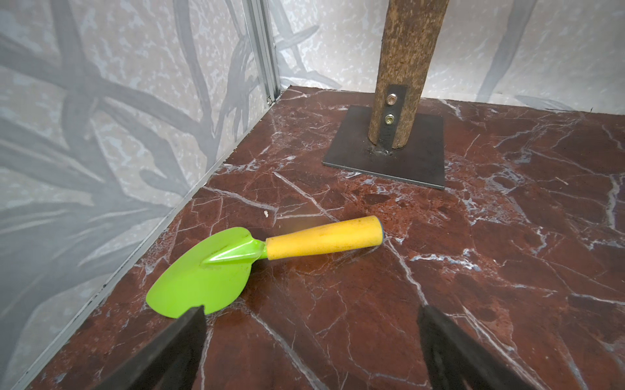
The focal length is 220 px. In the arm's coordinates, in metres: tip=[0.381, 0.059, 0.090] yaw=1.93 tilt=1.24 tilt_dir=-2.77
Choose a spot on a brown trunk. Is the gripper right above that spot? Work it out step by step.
Brown trunk: pixel (402, 74)
Where the gripper would land: (318, 356)
Error right in the image ≈ 0.094 m
Error up in the image ≈ 0.204 m
Image right, in the arm's axes = (cos(yaw), sin(yaw)) = (cos(1.93), sin(1.93)) = (-0.352, 0.936)
Image up, in the arm's axes = (-sin(yaw), cos(yaw)) = (-0.936, -0.352)
Move = error right × image right + error up × image up = 0.094 × (-0.352, 0.936) + 0.204 × (-0.936, -0.352) = (-0.224, 0.016) m
Target = tip + move = (0.381, 0.059) + (-0.224, 0.016) = (0.157, 0.075) m
Length of the move = √((-0.224)² + 0.016²) = 0.225 m
Lined up (within 0.02 m)? 0.225 ≥ 0.02, so no
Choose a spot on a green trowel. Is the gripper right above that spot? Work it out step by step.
Green trowel: pixel (267, 248)
Where the gripper would land: (318, 356)
Error right in the image ≈ -0.039 m
Error up in the image ≈ 0.065 m
Image right, in the arm's axes = (cos(yaw), sin(yaw)) = (cos(1.93), sin(1.93)) = (-0.352, 0.936)
Image up, in the arm's axes = (-sin(yaw), cos(yaw)) = (-0.936, -0.352)
Move = error right × image right + error up × image up = -0.039 × (-0.352, 0.936) + 0.065 × (-0.936, -0.352) = (-0.047, -0.059) m
Target = tip + move = (0.381, 0.059) + (-0.047, -0.059) = (0.334, 0.000) m
Length of the move = √((-0.047)² + (-0.059)²) = 0.075 m
Lined up (within 0.02 m)? 0.075 ≥ 0.02, so no
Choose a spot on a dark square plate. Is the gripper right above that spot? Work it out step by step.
Dark square plate: pixel (385, 148)
Where the gripper would land: (318, 356)
Error right in the image ≈ 0.092 m
Error up in the image ≈ 0.205 m
Image right, in the arm's axes = (cos(yaw), sin(yaw)) = (cos(1.93), sin(1.93)) = (-0.352, 0.936)
Image up, in the arm's axes = (-sin(yaw), cos(yaw)) = (-0.936, -0.352)
Move = error right × image right + error up × image up = 0.092 × (-0.352, 0.936) + 0.205 × (-0.936, -0.352) = (-0.224, 0.014) m
Target = tip + move = (0.381, 0.059) + (-0.224, 0.014) = (0.157, 0.073) m
Length of the move = √((-0.224)² + 0.014²) = 0.224 m
Lined up (within 0.02 m)? 0.224 ≥ 0.02, so no
